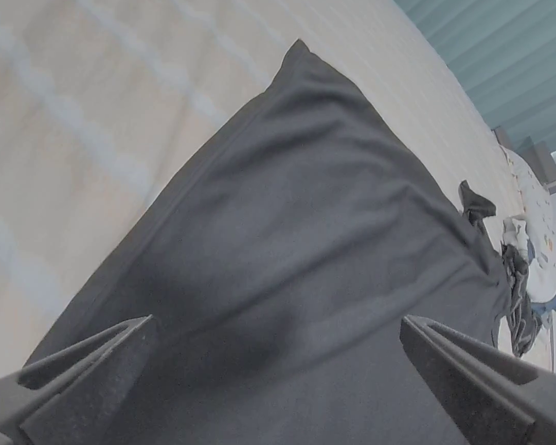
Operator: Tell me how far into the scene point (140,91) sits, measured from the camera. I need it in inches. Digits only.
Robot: 6.0
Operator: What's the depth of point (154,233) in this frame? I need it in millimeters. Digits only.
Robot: 136
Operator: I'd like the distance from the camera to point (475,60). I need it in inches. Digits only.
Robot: 42.9
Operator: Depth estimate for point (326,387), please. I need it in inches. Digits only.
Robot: 6.7
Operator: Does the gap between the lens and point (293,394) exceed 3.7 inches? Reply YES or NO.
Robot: YES
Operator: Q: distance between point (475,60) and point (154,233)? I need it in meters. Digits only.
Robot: 1.735
